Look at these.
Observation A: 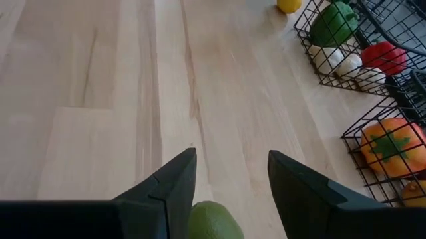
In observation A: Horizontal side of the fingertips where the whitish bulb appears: right
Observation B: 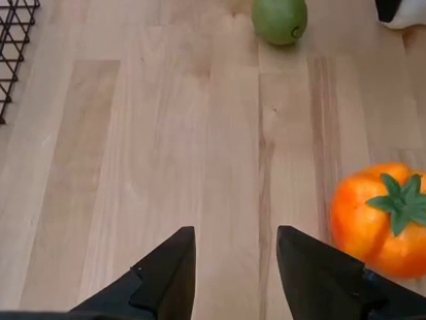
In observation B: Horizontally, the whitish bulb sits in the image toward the right.
